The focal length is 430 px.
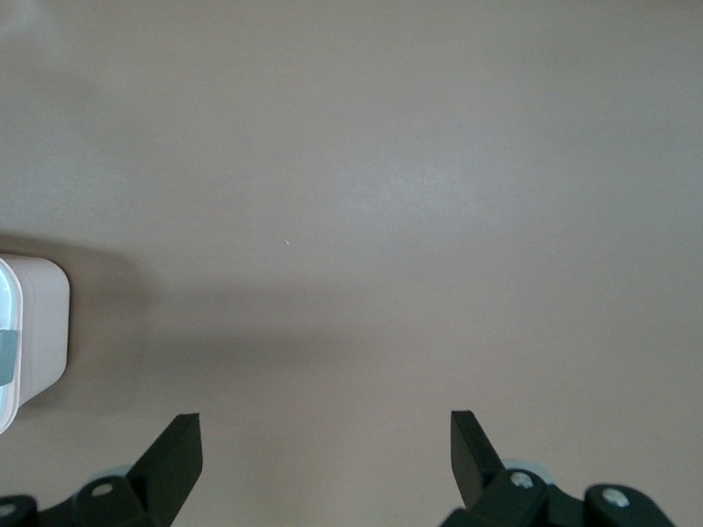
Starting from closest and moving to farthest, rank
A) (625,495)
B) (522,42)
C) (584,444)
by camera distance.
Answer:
(625,495), (522,42), (584,444)

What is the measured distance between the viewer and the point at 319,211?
2.056ft

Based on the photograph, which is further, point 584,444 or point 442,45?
point 584,444

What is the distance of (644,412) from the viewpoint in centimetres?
65.5

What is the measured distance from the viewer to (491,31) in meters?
0.606

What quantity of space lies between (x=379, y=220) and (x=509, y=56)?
30.1cm

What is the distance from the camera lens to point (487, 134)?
619 mm

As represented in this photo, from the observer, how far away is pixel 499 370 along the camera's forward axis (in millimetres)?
648

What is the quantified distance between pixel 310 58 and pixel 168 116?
0.222m

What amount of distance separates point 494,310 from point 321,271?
26.8 centimetres

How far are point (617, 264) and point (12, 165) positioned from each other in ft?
2.988

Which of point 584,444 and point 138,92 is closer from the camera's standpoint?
point 138,92

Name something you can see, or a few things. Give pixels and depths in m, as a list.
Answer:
- box (33, 329): 0.532 m

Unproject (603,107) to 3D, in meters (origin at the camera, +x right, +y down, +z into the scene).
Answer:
(0.365, -0.231, 0.616)

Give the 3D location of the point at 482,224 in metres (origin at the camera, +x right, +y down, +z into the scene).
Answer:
(0.191, -0.060, 0.630)

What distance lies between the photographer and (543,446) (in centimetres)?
65.9

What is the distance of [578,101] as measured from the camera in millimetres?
615

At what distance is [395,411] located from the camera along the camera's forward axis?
2.142 feet
